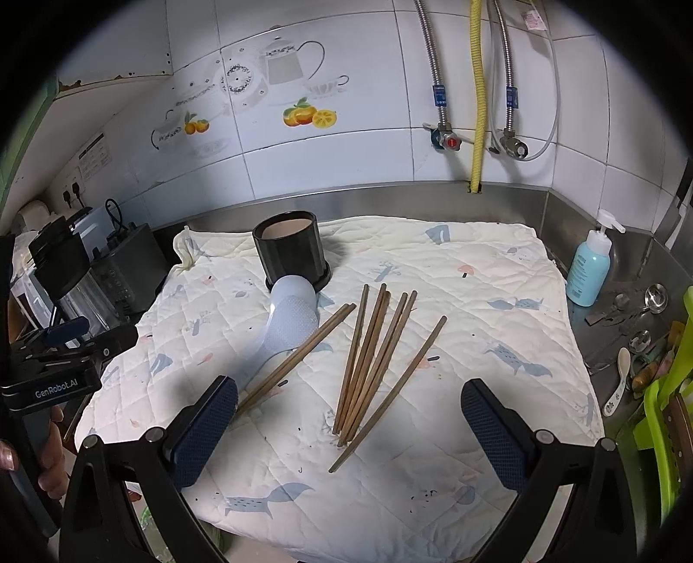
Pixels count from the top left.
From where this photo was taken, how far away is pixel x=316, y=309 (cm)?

Roughly 39.7 cm.

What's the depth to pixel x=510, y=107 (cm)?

The depth is 31.0 cm.

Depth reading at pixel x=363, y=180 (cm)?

That's 48.3 cm.

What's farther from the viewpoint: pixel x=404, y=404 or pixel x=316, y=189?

My answer is pixel x=316, y=189.

